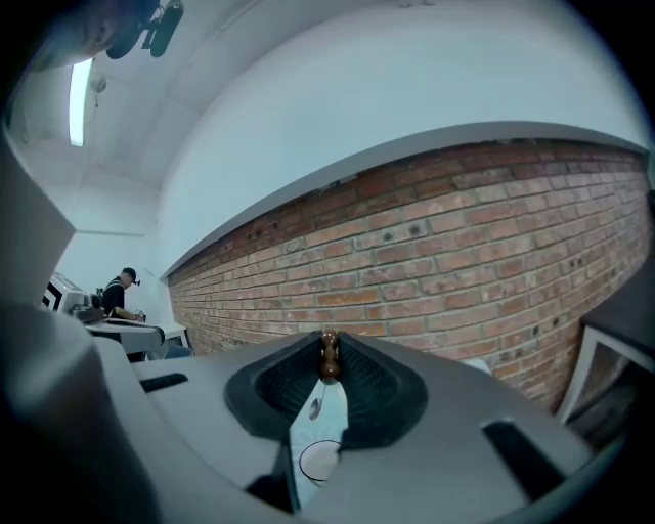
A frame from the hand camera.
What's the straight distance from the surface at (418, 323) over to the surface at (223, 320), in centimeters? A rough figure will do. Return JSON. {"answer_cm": 110}
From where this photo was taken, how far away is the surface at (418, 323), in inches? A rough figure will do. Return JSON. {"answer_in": 16}
